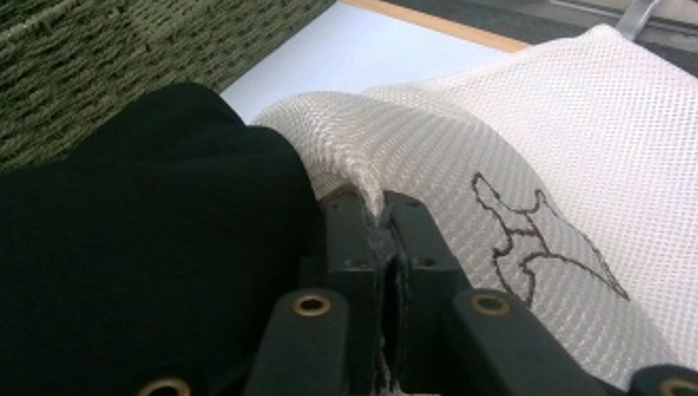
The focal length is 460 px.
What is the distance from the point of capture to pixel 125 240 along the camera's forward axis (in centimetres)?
10.2

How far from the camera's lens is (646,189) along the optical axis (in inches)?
11.25

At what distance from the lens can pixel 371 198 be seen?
0.126 m

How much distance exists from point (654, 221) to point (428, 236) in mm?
245

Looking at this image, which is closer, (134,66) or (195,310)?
(195,310)

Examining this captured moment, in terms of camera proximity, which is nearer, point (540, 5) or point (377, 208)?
point (377, 208)

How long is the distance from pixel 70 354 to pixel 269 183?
0.226 feet

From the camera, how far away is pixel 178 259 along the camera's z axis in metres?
0.106

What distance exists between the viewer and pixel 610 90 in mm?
311

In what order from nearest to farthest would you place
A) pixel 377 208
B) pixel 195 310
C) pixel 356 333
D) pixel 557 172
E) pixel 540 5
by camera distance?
pixel 356 333, pixel 195 310, pixel 377 208, pixel 557 172, pixel 540 5

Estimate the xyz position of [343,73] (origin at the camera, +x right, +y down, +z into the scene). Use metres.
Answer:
(-0.005, -0.106, 0.391)

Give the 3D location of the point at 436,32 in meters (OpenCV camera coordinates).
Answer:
(0.078, -0.148, 0.417)

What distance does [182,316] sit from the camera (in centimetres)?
9.8

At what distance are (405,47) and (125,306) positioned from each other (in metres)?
0.360

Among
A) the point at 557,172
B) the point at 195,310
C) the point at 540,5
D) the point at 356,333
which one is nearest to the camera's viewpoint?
the point at 356,333

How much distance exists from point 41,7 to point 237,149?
0.458 meters

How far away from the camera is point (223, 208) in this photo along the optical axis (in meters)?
0.122

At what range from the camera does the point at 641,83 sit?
308 millimetres

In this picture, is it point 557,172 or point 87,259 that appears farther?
point 557,172

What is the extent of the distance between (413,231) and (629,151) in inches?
10.39

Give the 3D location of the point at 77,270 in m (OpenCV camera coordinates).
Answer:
(-0.056, 0.015, 0.092)

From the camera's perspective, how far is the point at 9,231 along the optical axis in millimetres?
91
